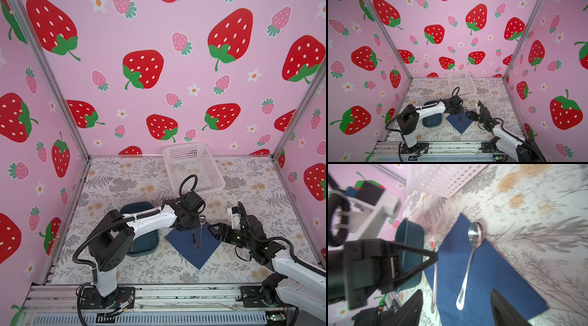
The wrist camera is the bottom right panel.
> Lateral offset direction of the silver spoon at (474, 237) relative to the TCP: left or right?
Right.
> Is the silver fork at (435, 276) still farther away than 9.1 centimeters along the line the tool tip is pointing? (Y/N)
Y.
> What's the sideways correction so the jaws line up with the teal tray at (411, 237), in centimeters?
14.9 centimeters to the left.
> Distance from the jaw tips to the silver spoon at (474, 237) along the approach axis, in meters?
0.095 meters.
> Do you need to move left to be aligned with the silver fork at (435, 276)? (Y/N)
Y.
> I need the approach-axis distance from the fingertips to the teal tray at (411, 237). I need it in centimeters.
22.1 centimeters.
